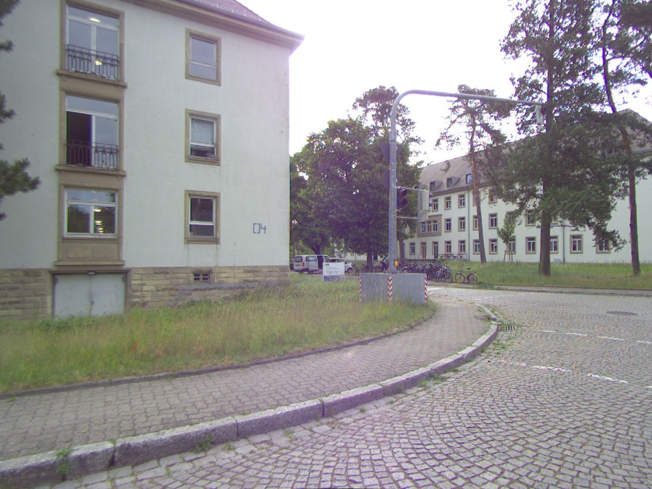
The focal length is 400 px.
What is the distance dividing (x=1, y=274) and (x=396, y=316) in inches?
568

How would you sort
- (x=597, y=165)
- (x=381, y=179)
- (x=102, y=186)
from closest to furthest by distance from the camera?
(x=381, y=179) < (x=102, y=186) < (x=597, y=165)

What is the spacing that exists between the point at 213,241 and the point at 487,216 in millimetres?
48495

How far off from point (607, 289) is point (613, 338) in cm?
1220

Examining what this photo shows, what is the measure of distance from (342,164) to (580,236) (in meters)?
31.0

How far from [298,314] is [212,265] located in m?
10.7

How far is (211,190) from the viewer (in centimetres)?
1840

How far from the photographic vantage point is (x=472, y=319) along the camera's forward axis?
9.50 metres

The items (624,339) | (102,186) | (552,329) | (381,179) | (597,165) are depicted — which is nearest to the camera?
(624,339)

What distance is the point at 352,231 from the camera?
37476 millimetres

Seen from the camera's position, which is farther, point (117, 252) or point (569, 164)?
point (569, 164)

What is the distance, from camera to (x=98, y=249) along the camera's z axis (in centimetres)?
1625

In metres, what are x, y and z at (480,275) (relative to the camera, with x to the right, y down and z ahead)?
(9.58, 1.83, 24.37)

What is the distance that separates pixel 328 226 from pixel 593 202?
68.7ft

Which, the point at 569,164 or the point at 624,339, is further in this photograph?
the point at 569,164

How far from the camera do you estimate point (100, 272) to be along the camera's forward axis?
1665 centimetres

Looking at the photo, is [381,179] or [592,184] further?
[592,184]

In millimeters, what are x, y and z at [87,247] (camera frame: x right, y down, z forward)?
(-9280, 112, 16096)

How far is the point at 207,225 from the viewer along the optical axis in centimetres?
2130

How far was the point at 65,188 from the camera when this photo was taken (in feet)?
64.4

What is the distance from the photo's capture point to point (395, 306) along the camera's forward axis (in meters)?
9.60

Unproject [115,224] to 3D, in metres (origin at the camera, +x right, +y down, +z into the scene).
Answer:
(-8.50, -0.77, 16.64)

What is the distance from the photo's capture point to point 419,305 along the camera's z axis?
1069 cm
